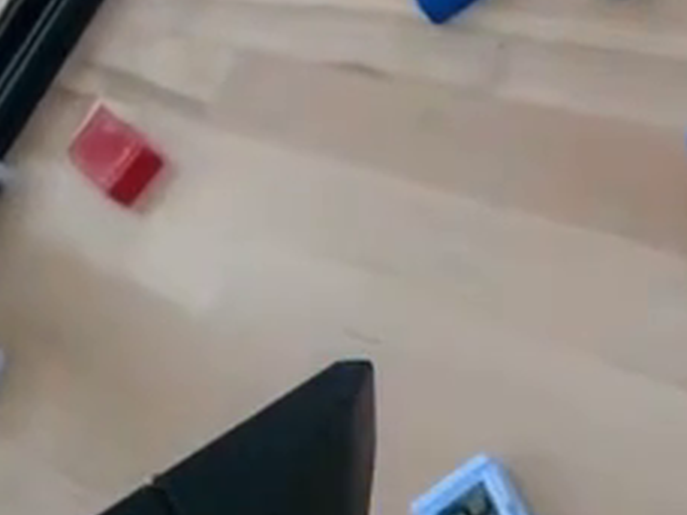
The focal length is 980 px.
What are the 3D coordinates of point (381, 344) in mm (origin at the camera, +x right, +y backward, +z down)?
(17, -413, 36)

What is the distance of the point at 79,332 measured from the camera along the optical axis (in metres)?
0.54

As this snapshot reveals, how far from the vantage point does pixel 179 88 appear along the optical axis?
584mm

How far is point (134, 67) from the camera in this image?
2.043ft

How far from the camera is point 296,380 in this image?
433 mm

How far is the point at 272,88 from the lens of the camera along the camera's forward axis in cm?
53.2

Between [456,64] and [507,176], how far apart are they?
0.244 ft

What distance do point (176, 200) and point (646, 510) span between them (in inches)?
12.36

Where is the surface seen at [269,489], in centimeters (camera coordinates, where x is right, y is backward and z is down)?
(-0.5, -7.6, 1.7)

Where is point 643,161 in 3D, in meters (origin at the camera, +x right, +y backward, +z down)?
(0.118, -0.372, -0.038)

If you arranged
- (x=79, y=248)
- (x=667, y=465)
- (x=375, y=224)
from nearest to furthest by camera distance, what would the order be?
(x=667, y=465)
(x=375, y=224)
(x=79, y=248)

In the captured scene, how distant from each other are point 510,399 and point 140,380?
0.671 feet

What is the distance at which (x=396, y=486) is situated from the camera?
379 millimetres

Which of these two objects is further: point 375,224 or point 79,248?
point 79,248

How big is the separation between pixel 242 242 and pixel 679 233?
0.22 meters

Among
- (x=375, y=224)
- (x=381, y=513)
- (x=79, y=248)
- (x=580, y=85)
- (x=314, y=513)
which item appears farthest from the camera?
(x=79, y=248)

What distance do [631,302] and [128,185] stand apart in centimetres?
30.6

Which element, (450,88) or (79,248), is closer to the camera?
(450,88)

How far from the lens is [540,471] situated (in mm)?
344

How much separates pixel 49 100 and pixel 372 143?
0.28 m

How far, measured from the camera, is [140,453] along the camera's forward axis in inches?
18.56

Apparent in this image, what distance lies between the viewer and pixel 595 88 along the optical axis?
40.1cm

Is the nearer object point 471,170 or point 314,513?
point 314,513
